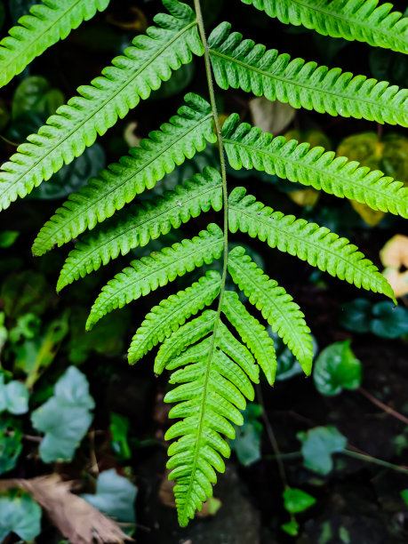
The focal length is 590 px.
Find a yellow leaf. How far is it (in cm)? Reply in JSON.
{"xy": [367, 213], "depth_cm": 34.9}
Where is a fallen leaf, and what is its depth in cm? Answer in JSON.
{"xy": [271, 115], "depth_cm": 35.2}
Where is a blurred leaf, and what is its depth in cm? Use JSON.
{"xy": [64, 417], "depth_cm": 39.9}
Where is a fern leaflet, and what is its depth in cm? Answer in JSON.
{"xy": [306, 243], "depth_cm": 27.5}
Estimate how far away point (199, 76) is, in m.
0.353
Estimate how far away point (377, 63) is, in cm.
33.3
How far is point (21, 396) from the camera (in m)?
0.398
